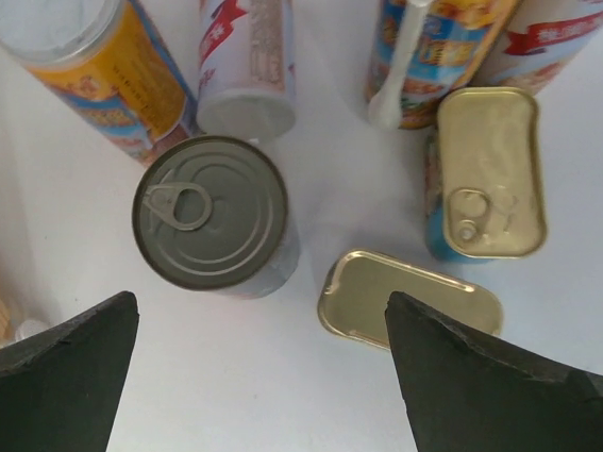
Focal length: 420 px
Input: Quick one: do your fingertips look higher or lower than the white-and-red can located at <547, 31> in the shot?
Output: lower
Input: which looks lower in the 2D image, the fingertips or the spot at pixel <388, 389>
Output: the spot at pixel <388, 389>
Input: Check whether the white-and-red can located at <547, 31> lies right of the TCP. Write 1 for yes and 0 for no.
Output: 1
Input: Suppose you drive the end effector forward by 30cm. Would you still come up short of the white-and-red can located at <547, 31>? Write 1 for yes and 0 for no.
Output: 0
